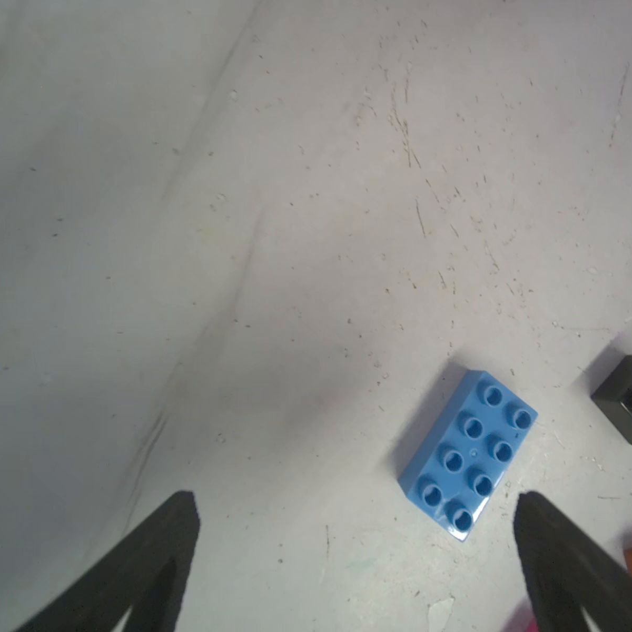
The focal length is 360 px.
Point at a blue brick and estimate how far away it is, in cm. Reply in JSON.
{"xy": [455, 470], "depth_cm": 15.4}
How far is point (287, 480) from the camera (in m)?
0.17
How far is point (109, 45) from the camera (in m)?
0.19
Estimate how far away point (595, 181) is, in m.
0.20
